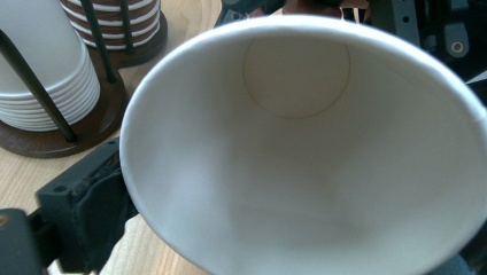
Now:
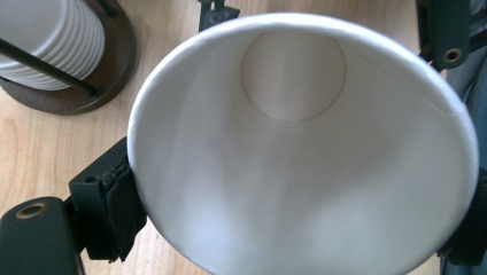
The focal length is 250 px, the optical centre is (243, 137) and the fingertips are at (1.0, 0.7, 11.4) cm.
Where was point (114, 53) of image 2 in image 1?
[103, 110]
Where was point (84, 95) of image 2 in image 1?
[62, 140]
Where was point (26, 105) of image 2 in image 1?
out of view
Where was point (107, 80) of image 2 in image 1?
[89, 131]
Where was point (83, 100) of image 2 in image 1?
[59, 144]
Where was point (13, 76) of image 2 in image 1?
[3, 107]
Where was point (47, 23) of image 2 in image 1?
[65, 69]
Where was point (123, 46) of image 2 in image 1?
[113, 106]
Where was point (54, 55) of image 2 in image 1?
[58, 96]
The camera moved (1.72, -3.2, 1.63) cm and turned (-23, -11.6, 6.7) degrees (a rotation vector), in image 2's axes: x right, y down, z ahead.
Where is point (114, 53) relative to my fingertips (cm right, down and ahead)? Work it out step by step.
In image 1: (103, 110)
Lens distortion: small
With the camera's turn undone = (103, 110) rotated by (23, 11.6, -6.7) degrees = (144, 21)
Shift in y = 21 − 53 = -32 px
Pixels from centre = 21 − 137 = -116 px
Depth = (focal length × move down − pixels from centre × move ahead) ÷ shift = (250 × (-3.2) − (-116) × 1.63) ÷ (-32) = (-800 − (-189.08)) ÷ (-32) = -610.92 ÷ (-32) = 19.1 cm
Right of the camera ≈ -10.0 cm
Down from the camera ≈ -6.5 cm
From the fingertips = (right, down, depth) − fingertips = (-10.0, -6.5, 19.1) − (1.0, 0.7, 11.4) = (-11.0, -7.2, 7.7) cm
Between the fingers? no
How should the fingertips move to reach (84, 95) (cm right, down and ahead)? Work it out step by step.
In image 1: (62, 140)
Lens distortion: small
With the camera's turn undone = (62, 140) rotated by (23, 11.6, -6.7) degrees = (118, 58)
Shift in y = 58 − 95 = -37 px
Pixels from centre = 58 − 137 = -79 px
Depth = (focal length × move down − pixels from centre × move ahead) ÷ shift = (250 × (-3.2) − (-79) × 1.63) ÷ (-37) = (-800 − (-128.77)) ÷ (-37) = -671.23 ÷ (-37) = 18.1 cm
Right of the camera = (x − centre x) × depth ÷ focal length = (84 − 243) × 18.1 ÷ 250 = -11.5 cm
Down from the camera = (y − centre y) × depth ÷ focal length = (95 − 137) × 18.1 ÷ 250 = -3.0 cm
From the fingertips = (right, down, depth) − fingertips = (-11.5, -3.0, 18.1) − (1.0, 0.7, 11.4) = (-12.5, -3.7, 6.7) cm
Between the fingers? no
